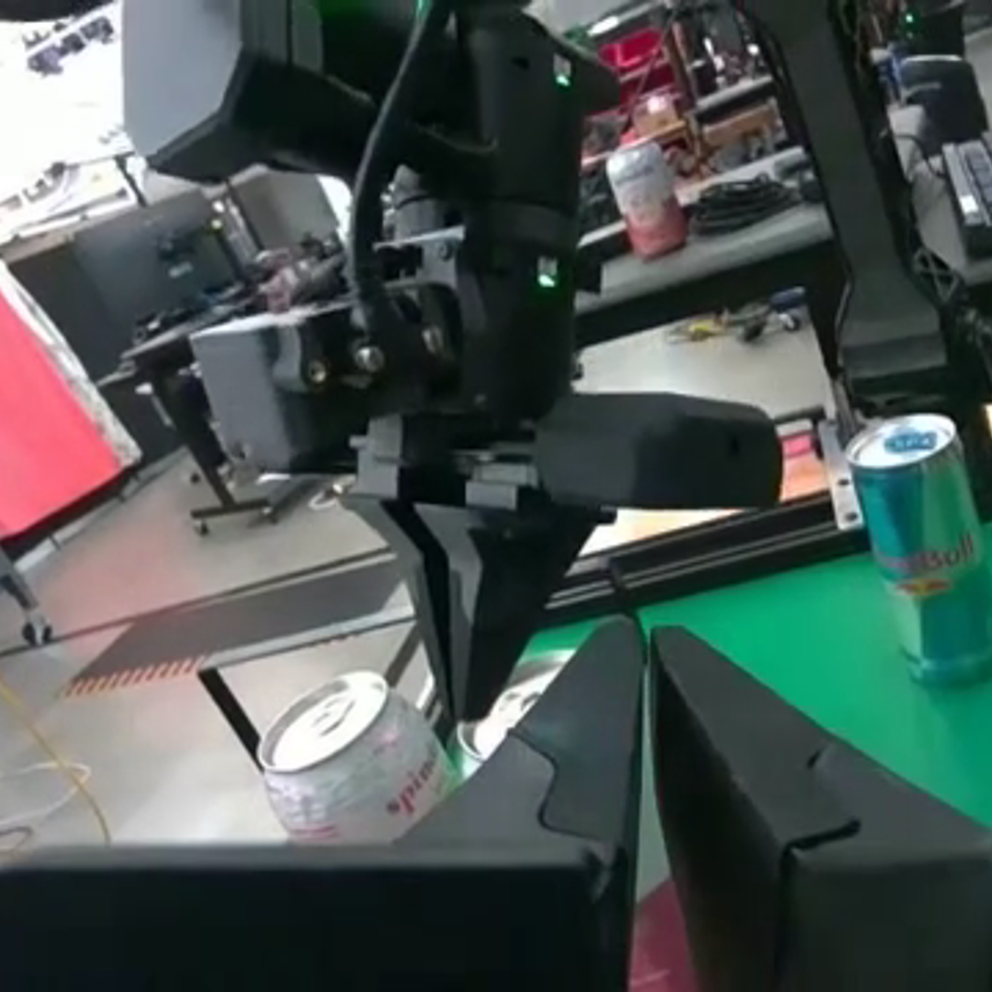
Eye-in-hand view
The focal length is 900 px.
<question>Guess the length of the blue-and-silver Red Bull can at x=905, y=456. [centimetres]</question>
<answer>Around 14.0 centimetres long.</answer>
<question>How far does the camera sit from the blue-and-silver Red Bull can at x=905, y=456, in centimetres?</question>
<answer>41.7 centimetres, roughly.</answer>
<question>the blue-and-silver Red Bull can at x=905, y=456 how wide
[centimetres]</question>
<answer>About 5.1 centimetres.</answer>
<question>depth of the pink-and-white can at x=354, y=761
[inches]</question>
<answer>I'd estimate 12.5 inches.</answer>
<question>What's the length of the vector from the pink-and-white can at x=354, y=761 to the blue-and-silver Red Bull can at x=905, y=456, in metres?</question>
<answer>roughly 0.280 metres</answer>
